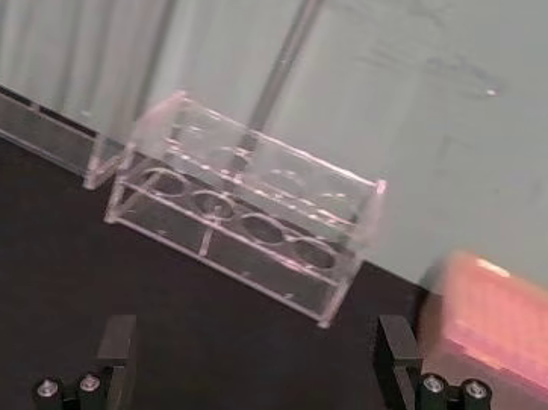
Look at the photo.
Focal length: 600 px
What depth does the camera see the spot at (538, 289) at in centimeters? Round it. Approx. 40 centimeters.
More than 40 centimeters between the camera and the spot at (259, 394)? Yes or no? No.
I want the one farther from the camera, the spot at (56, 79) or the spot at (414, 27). The spot at (56, 79).
